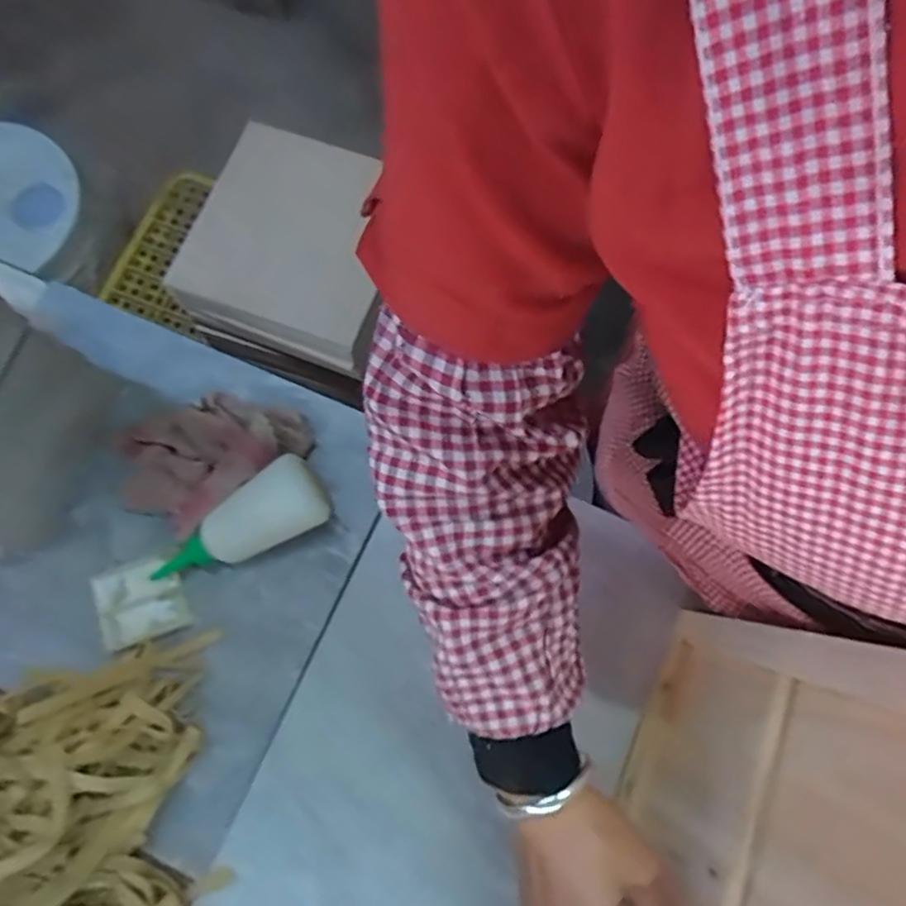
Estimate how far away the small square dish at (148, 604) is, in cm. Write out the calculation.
Edge pixels: (97, 617), (182, 587)
True size ≈ 7.7 cm
Apparent size = sqrt((182 - 97)^2 + (617 - 587)^2) = 90 px
Focal length ≈ 660 px
Distance from the camera = focal length * true size / apparent size = 660 * 7.7 / 90 = 56.5 cm
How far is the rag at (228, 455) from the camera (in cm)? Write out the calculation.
Edge pixels: (134, 511), (286, 409)
True size ≈ 16.1 cm
Apparent size = sqrt((286 - 134)^2 + (511 - 409)^2) = 183 px
Distance from the camera = focal length * true size / apparent size = 660 * 16.1 / 183 = 58.1 cm
